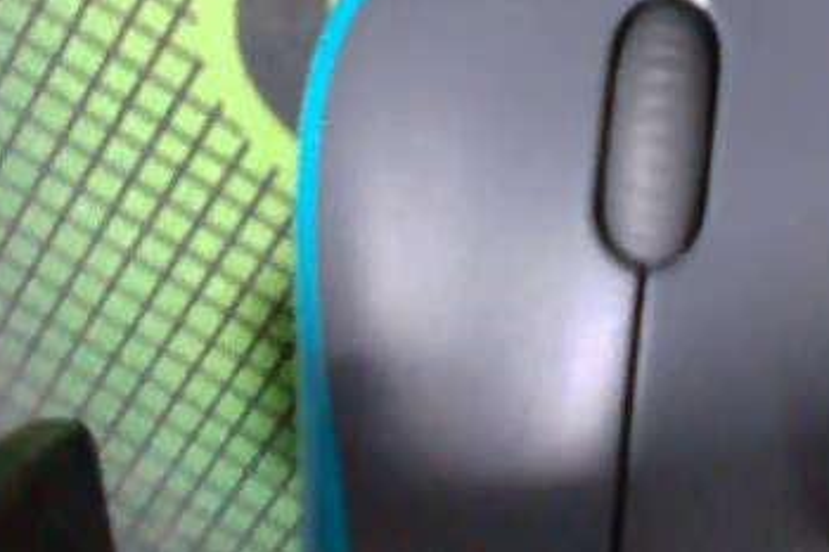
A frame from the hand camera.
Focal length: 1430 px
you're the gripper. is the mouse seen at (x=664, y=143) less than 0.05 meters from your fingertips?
Yes.
